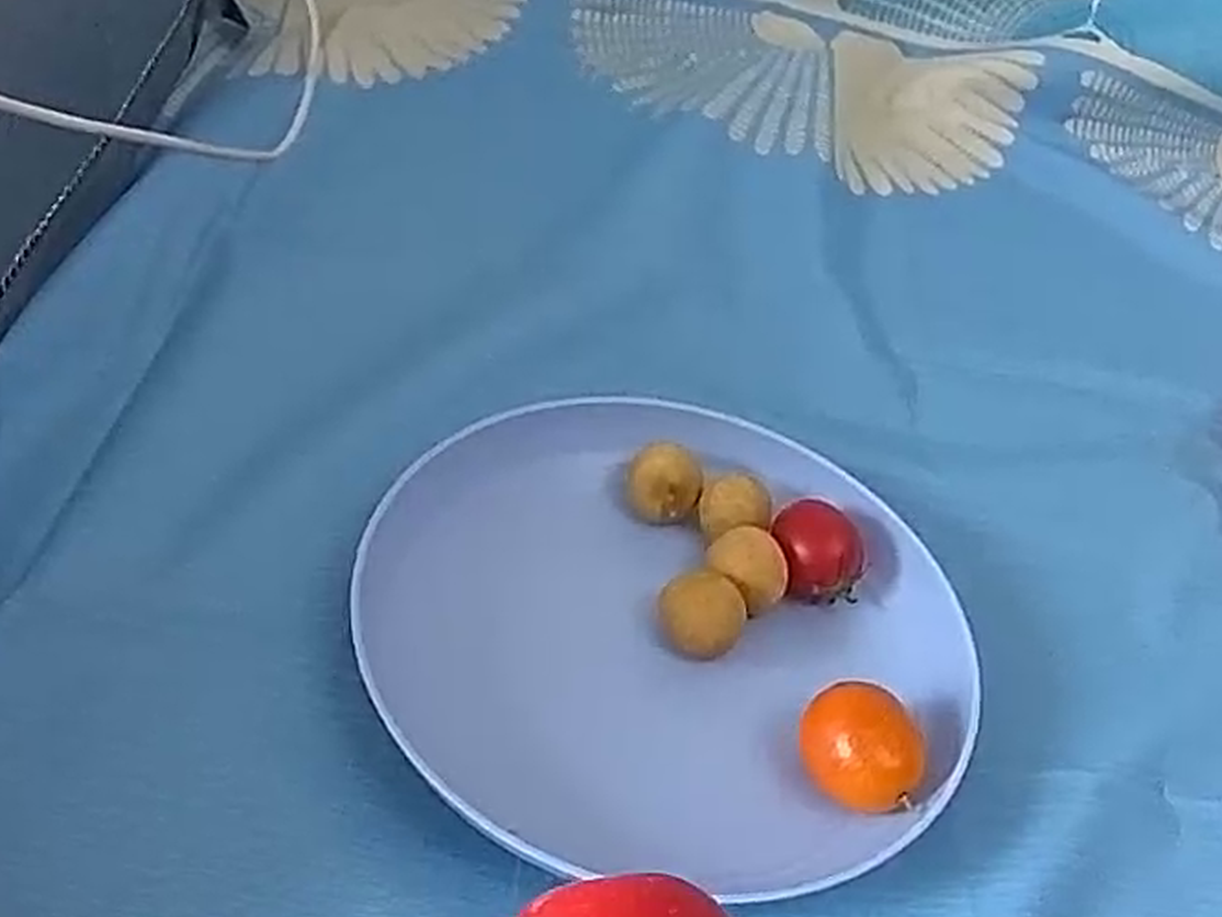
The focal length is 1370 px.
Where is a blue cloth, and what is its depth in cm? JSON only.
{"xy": [1221, 735], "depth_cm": 45.2}
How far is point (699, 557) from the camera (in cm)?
45.4
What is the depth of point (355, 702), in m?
0.398
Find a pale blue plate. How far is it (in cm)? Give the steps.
Position in the image: (522, 735)
Edge pixels: (347, 593), (980, 699)
Span in the image = sqrt((980 - 347)^2 + (699 - 593)^2) = 642 px
Actual span: about 19.7 cm
Depth = focal length * actual span / span in the image = 1370 * 19.7 / 642 = 42.0 cm
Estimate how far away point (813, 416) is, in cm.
52.2
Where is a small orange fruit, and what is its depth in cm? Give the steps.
Position in the image: (862, 750)
Edge pixels: (862, 680), (862, 813)
Span in the image = 813 - 680 = 133 px
Actual span: about 3.9 cm
Depth = focal length * actual span / span in the image = 1370 * 3.9 / 133 = 40.2 cm
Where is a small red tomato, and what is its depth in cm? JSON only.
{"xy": [820, 552], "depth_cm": 44.4}
